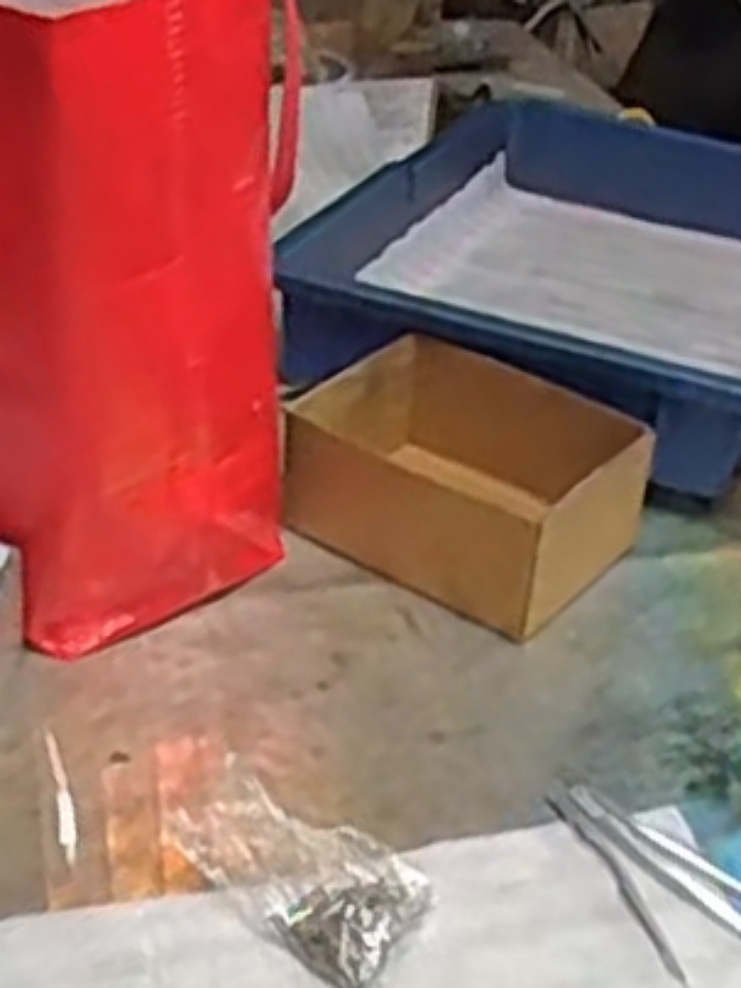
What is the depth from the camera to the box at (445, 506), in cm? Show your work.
Edges: (294, 398), (624, 556)
Physical size parallel to the image plane ≈ 18.2 cm
Size in the image = √((624 - 294)² + (556 - 398)²) = 366 px
Focal length ≈ 1540 px
Distance = focal length × physical size / size in the image = 1540 × 18.2 / 366 = 76.6 cm
